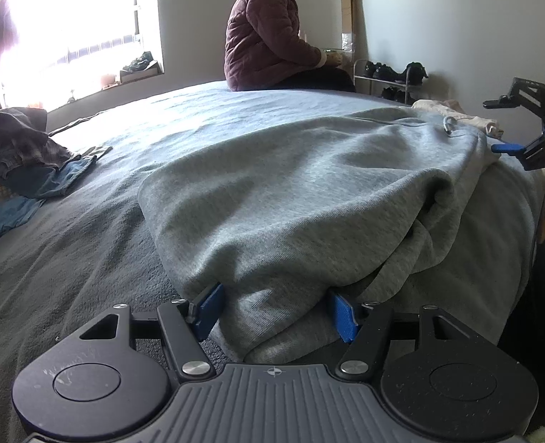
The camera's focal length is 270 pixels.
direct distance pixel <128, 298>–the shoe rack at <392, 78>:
183.2 cm
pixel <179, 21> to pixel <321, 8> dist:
118.9 cm
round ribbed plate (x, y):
Not visible
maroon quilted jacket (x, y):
<267, 42>
